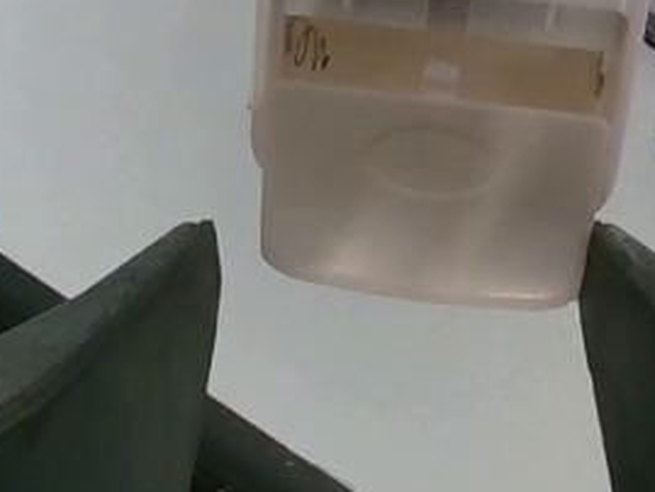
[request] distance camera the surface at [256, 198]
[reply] Estimated at 0.350 m.
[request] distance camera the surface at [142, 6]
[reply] Estimated at 0.344 m.
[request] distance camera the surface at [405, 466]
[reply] Estimated at 0.357 m.
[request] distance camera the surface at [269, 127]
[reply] Estimated at 0.136 m.
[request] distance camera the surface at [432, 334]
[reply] Estimated at 0.345 m.
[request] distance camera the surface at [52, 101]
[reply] Estimated at 0.358 m.
